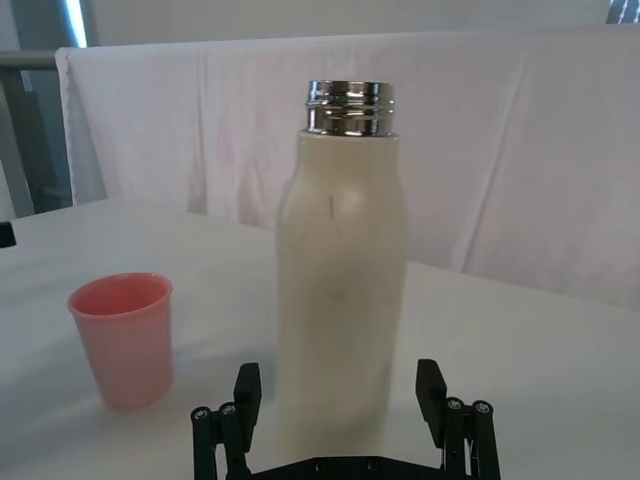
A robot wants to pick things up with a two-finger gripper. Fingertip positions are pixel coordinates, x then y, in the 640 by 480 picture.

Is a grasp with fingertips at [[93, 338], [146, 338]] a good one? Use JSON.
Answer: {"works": false, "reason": "too_narrow"}

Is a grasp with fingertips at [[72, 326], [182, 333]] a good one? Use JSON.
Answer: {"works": true}

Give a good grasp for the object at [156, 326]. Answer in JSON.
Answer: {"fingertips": [[57, 343], [190, 314]]}

